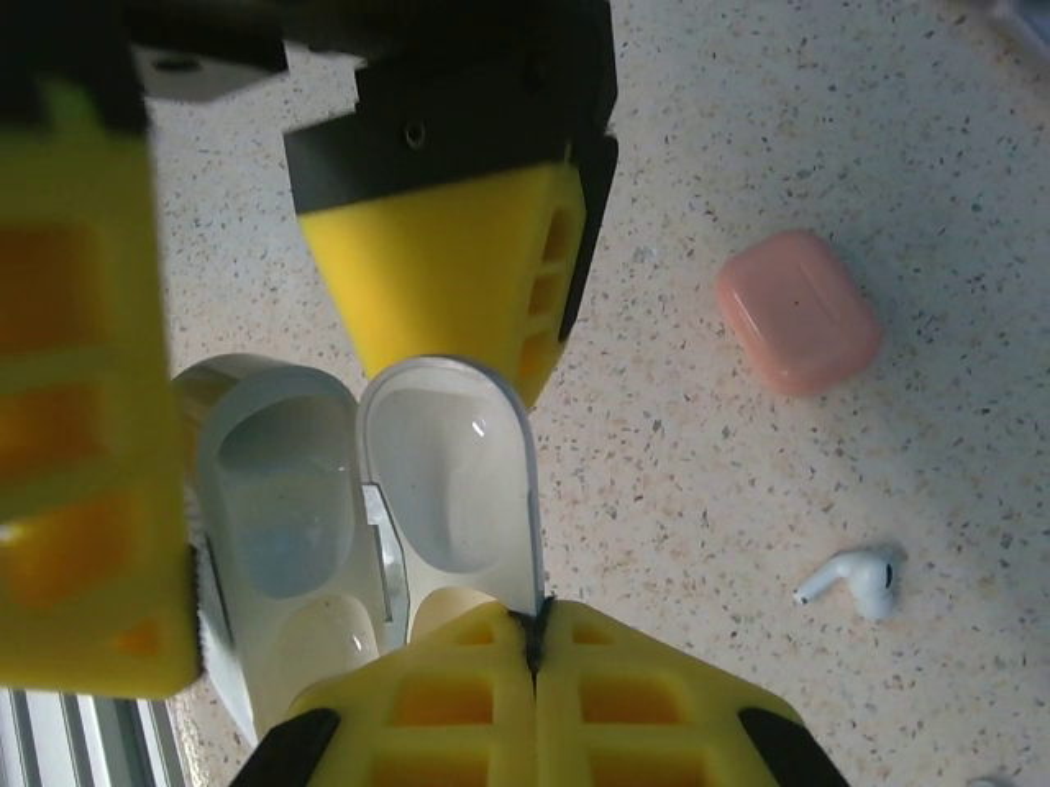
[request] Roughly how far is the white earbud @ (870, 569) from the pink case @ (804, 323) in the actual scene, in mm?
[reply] 86
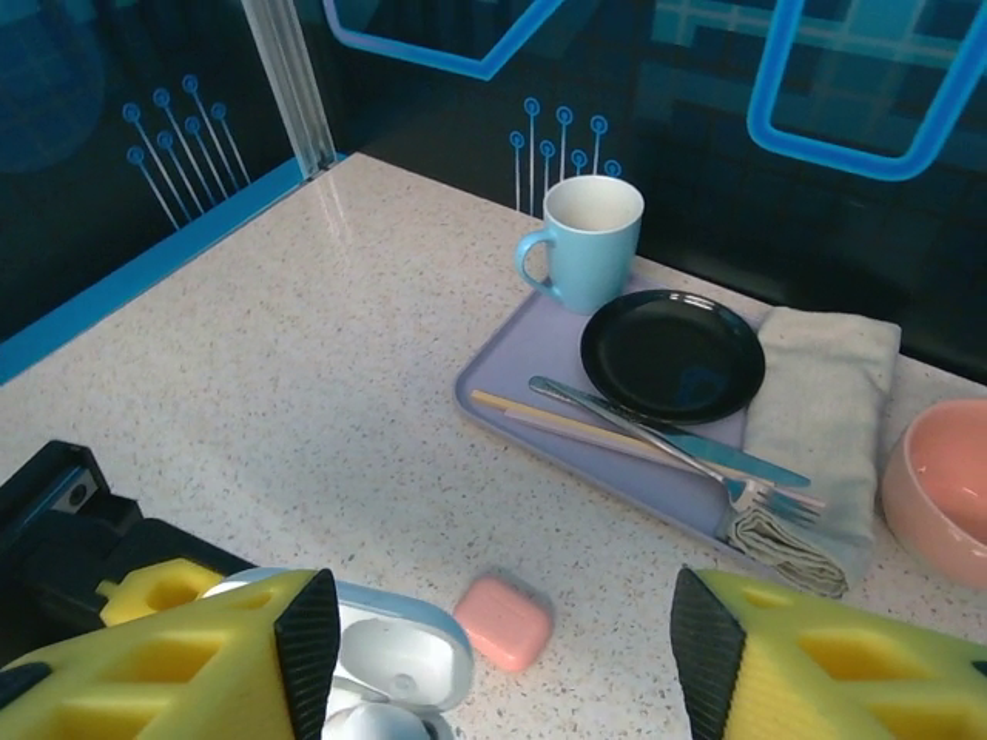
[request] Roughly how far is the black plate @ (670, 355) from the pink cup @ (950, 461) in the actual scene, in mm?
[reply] 208
